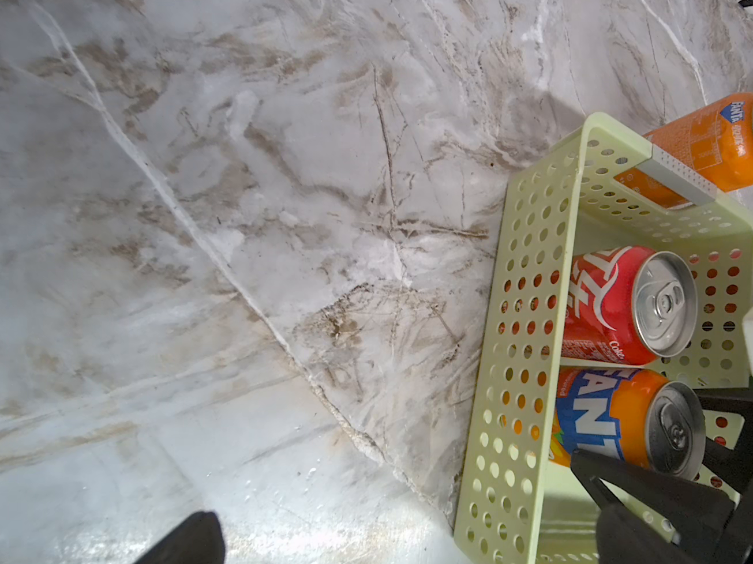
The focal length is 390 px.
Range to the pale green basket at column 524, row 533 (centimeters)?
21.8
Left or right of the gripper: the red can at column 632, row 290?
right
How far ahead along the tool axis is the red can at column 632, row 290 from the TCP (centimeters)?
12.4
Tell me whether the pale green basket sits left of the fingers.
no
